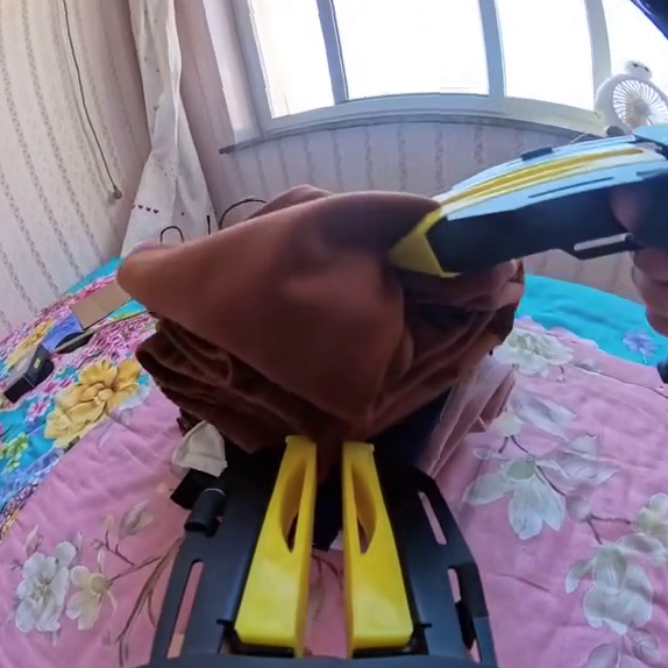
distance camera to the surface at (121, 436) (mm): 396
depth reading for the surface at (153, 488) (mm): 315
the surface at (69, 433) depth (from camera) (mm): 423
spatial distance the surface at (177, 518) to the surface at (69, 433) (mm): 318
